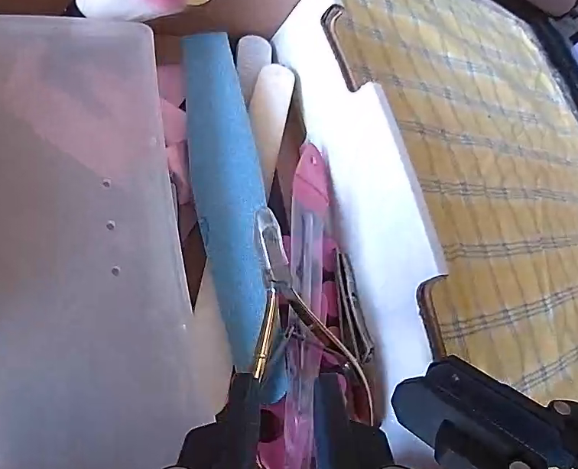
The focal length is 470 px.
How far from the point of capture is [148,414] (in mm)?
122

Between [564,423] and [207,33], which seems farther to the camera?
[207,33]

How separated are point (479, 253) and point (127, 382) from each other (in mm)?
249

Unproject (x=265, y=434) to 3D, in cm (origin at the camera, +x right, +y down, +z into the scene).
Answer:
(-0.8, 7.1, 15.8)

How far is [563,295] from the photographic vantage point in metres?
0.34

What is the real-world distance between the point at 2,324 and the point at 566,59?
29.77 inches

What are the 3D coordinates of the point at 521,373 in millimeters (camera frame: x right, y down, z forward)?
(152, 88, 270)

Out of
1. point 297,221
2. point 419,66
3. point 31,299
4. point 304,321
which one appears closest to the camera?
point 31,299

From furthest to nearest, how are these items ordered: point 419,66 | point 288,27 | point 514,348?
point 419,66, point 514,348, point 288,27

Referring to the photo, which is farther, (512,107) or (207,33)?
(512,107)

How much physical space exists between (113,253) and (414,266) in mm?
113

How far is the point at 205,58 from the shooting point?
0.693ft

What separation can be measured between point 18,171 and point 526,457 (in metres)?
0.17

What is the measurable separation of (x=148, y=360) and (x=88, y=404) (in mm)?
22

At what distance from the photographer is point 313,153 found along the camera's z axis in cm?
21.9

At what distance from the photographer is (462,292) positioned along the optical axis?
0.889 feet

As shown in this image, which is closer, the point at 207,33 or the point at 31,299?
the point at 31,299

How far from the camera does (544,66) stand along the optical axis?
54.7 cm

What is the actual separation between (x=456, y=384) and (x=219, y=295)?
0.297 ft

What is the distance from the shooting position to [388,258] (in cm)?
19.4

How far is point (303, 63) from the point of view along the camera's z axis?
0.24 meters

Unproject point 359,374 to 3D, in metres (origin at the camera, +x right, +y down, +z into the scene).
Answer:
(0.029, 0.056, 0.182)

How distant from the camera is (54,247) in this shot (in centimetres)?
12.6
